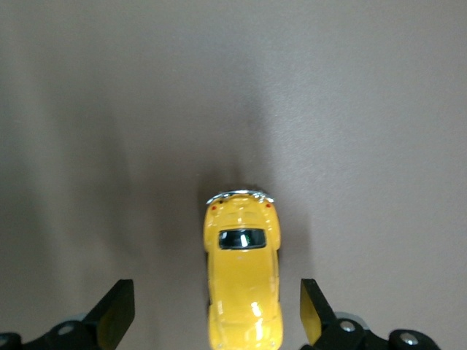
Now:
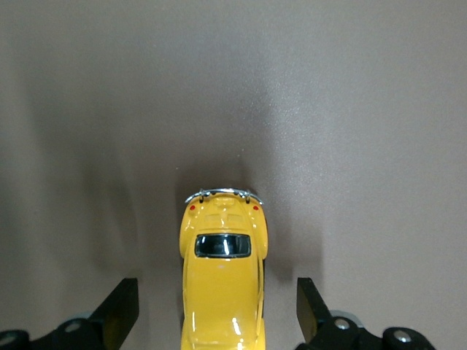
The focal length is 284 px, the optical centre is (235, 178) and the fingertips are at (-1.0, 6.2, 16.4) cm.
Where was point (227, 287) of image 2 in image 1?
[247, 272]
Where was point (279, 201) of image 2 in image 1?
[288, 199]
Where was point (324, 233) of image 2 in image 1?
[329, 225]
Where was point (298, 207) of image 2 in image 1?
[305, 203]
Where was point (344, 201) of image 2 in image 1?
[345, 196]
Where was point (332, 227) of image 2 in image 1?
[336, 219]
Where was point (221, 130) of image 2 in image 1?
[224, 132]
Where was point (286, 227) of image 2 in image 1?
[295, 221]
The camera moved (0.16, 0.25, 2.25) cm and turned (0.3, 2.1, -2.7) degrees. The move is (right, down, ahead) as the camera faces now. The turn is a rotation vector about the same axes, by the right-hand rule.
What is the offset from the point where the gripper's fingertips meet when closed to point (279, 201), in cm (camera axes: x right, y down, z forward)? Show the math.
Same point in image 1: (288, 199)
Lens distortion: small
Without the rotation = (288, 199) rotated by (-0.3, -2.1, 2.7) degrees = (276, 203)
Parallax in x = 276 - 279 = -3 px, too small to triangulate
Depth by eye ≈ 15.5 cm
Right of the camera = (x - centre x) × depth / focal length = (279 - 235) × 15.5 / 284 = 2.4 cm
Down from the camera = (y - centre y) × depth / focal length = (201 - 178) × 15.5 / 284 = 1.3 cm
From the fingertips = (right, down, depth) - fingertips = (2.4, 1.3, 15.5) - (-1.0, 6.2, 16.4) = (3.4, -4.9, -0.9) cm
Would the fingertips close on that exact spot? no
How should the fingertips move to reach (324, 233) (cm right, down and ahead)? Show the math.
Same point in image 1: (329, 225)
Lens distortion: small
Without the rotation = (329, 225) rotated by (-0.3, -2.1, 2.7) degrees = (315, 230)
Parallax in x = 315 - 324 = -9 px, too small to triangulate
Depth by eye ≈ 15.8 cm
Right of the camera = (x - centre x) × depth / focal length = (324 - 235) × 15.8 / 284 = 5.0 cm
Down from the camera = (y - centre y) × depth / focal length = (233 - 178) × 15.8 / 284 = 3.1 cm
From the fingertips = (right, down, depth) - fingertips = (5.0, 3.1, 15.8) - (-1.0, 6.2, 16.4) = (6.0, -3.1, -0.6) cm
Would the fingertips close on that exact spot? no
